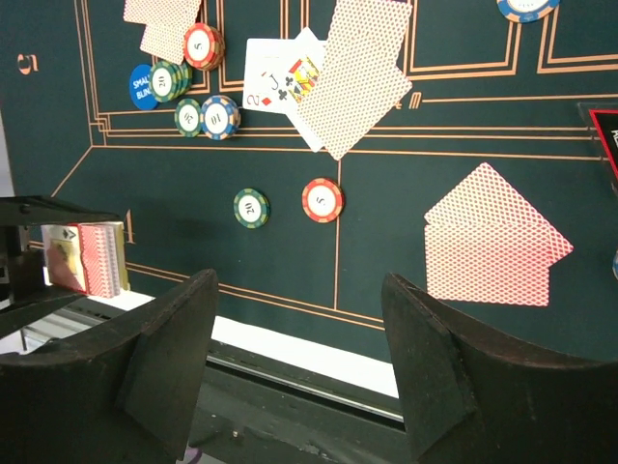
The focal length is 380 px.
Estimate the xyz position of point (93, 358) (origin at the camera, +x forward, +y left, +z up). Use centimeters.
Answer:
(6.3, 3.6, -2.1)

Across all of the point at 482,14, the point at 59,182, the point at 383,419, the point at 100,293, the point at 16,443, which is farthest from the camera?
the point at 59,182

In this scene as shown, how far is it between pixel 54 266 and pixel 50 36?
317 millimetres

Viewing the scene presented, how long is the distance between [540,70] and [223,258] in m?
0.331

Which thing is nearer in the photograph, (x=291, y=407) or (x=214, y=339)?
(x=291, y=407)

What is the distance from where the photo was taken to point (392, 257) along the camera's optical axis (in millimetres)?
329

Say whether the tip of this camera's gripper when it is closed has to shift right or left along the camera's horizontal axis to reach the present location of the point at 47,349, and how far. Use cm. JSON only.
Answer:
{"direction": "left", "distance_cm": 4.5}

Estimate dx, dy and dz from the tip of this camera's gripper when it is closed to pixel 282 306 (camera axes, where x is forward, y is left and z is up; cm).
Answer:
(24.7, 2.2, -6.0)

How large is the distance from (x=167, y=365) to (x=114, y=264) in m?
0.273

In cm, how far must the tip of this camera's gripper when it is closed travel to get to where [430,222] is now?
19.2

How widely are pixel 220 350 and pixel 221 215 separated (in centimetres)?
16.9

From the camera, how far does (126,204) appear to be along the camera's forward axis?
1.570 ft

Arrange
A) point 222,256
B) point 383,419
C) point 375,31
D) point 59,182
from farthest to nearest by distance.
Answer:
point 59,182 > point 222,256 > point 383,419 > point 375,31

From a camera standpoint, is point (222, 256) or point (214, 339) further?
point (214, 339)

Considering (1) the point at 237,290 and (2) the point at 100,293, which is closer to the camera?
(2) the point at 100,293

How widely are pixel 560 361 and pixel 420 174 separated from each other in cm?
25.5

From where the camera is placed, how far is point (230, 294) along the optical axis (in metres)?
0.427

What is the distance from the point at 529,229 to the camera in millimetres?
276

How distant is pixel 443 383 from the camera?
85mm

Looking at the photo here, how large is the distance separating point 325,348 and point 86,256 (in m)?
0.241

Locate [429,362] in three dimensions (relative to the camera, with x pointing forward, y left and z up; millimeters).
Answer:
(94, -31, -33)

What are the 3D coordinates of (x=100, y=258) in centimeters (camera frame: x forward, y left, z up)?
(32.9, 17.9, -2.4)

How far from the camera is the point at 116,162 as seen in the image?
0.471 m

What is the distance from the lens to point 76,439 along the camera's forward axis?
0.061 metres

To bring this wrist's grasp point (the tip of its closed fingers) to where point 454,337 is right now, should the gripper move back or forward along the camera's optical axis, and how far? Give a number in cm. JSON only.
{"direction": "back", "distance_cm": 6.7}

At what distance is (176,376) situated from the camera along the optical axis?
0.101m

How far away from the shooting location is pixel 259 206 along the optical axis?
1.233 feet
